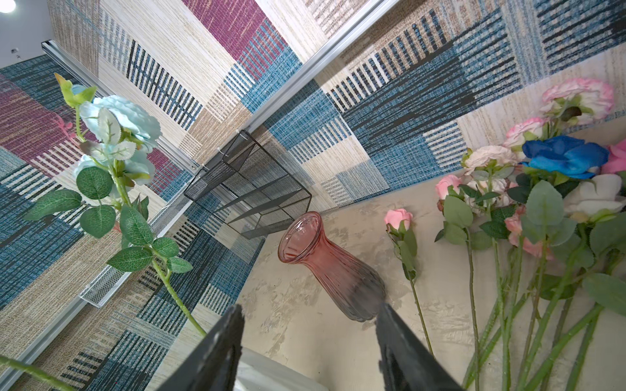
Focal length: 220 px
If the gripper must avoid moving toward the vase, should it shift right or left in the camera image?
left
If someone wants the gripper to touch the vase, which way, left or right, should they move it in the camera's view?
right
